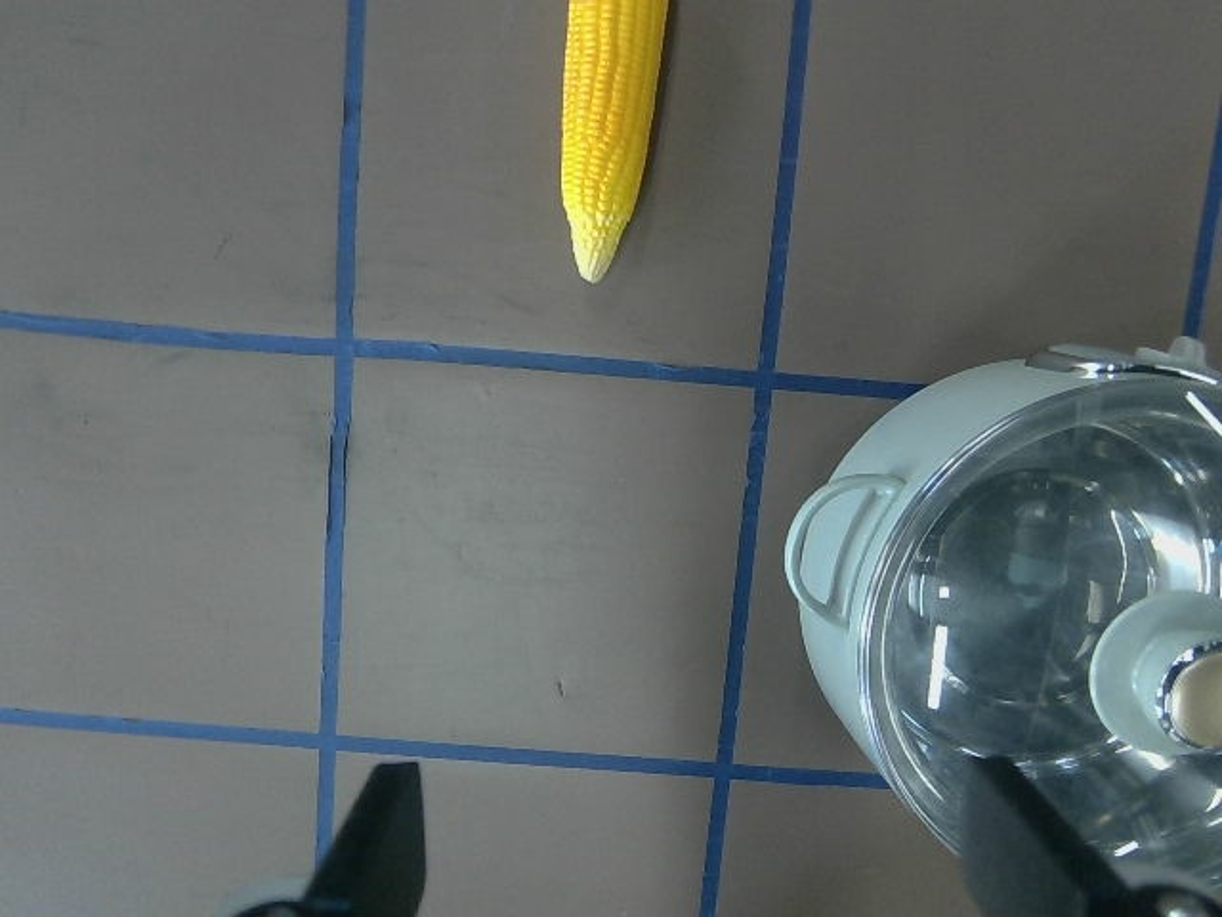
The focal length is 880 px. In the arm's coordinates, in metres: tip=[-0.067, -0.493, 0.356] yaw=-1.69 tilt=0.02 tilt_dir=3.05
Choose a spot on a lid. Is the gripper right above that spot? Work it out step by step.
Lid: at (1041, 621)
Where the gripper would land: (637, 483)
Offset right in the picture: about 0.216 m
Offset up in the picture: about -0.069 m
Picture right, in the arm's axes = (cos(yaw), sin(yaw)) = (cos(-1.69), sin(-1.69)) = (-0.119, -0.993)
Picture up, in the arm's axes = (-sin(yaw), cos(yaw)) = (0.993, -0.119)
Move = offset right * picture right + offset up * picture up = 0.216 * (-0.119, -0.993) + (-0.069) * (0.993, -0.119) = (-0.094, -0.206) m
Target = tip + move = (-0.067, -0.493) + (-0.094, -0.206) = (-0.161, -0.699) m
Distance to move = sqrt((-0.094)^2 + (-0.206)^2) = 0.226 m
Lined up (within 0.02 m)? 0.226 >= 0.02, so no
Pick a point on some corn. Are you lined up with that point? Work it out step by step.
Corn: at (613, 48)
Where the gripper would land: (637, 483)
Offset right in the picture: about -0.012 m
Offset up in the picture: about 0.227 m
Picture right, in the arm's axes = (cos(yaw), sin(yaw)) = (cos(-1.69), sin(-1.69)) = (-0.119, -0.993)
Picture up, in the arm's axes = (-sin(yaw), cos(yaw)) = (0.993, -0.119)
Move = offset right * picture right + offset up * picture up = -0.012 * (-0.119, -0.993) + 0.227 * (0.993, -0.119) = (0.227, -0.015) m
Target = tip + move = (-0.067, -0.493) + (0.227, -0.015) = (0.160, -0.508) m
Distance to move = sqrt(0.227^2 + (-0.015)^2) = 0.227 m
Lined up (within 0.02 m)? 0.227 >= 0.02, so no
